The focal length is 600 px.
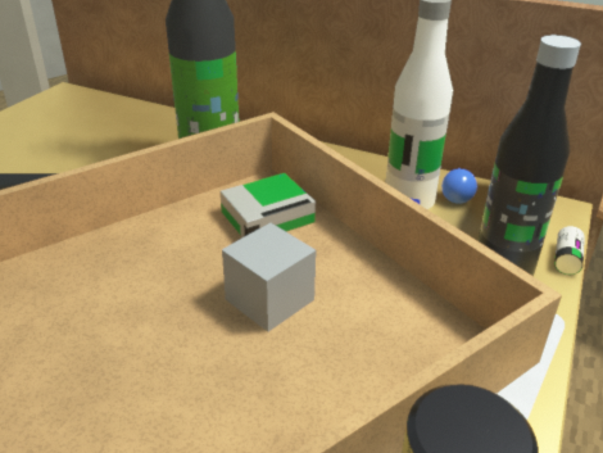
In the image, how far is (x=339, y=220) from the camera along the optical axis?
669 mm

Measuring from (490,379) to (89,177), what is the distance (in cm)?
42.4

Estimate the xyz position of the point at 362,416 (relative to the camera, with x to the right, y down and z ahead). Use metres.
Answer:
(0.037, 0.116, 0.373)

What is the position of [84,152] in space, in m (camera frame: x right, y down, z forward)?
(-0.287, -0.098, 0.795)

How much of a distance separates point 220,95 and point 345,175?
0.18 meters

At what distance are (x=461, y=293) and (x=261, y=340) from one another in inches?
7.24

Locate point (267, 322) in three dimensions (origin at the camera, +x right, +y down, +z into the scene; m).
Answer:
(-0.029, 0.083, 0.523)

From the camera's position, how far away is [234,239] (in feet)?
2.09

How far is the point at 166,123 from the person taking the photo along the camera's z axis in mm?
866

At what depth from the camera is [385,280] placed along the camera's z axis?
23.11 inches

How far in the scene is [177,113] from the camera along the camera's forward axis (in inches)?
28.01

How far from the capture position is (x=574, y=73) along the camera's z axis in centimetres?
66.2

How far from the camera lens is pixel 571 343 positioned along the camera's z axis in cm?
52.8

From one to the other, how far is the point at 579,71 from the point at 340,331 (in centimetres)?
39.9

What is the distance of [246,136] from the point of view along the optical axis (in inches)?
27.90

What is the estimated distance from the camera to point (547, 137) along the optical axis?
0.50 metres
